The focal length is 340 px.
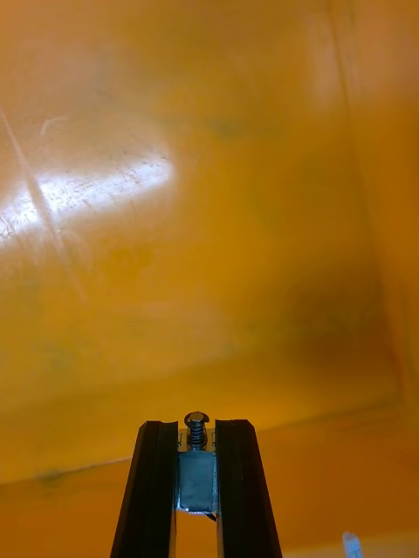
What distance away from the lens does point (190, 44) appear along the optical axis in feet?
0.477

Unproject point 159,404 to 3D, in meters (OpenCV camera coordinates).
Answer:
(-0.025, 0.080, 0.204)

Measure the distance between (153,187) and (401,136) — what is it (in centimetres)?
11.4

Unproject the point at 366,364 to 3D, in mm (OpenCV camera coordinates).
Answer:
(91, 52, 188)

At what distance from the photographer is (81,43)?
0.485 ft

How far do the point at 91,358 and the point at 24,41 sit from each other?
16.0 cm

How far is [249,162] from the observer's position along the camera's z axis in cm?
15.9

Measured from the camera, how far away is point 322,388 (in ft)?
0.637

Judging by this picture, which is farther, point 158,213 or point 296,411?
point 296,411

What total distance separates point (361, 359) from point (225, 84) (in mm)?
157

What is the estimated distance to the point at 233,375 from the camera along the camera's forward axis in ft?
0.638

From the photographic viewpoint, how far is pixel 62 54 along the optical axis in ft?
0.491

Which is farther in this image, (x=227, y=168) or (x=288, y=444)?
(x=288, y=444)

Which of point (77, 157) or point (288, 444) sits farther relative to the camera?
point (288, 444)

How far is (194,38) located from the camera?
0.475 feet

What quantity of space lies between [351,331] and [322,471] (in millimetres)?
72

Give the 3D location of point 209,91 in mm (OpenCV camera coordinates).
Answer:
(4, -79, 151)

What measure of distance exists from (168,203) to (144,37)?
0.071 metres

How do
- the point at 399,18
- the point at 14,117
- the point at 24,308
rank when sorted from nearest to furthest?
the point at 399,18
the point at 14,117
the point at 24,308

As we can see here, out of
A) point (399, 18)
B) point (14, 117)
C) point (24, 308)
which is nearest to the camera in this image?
point (399, 18)

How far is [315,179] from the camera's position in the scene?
159 millimetres

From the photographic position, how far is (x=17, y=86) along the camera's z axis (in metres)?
0.155

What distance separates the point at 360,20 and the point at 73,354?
21.3 centimetres
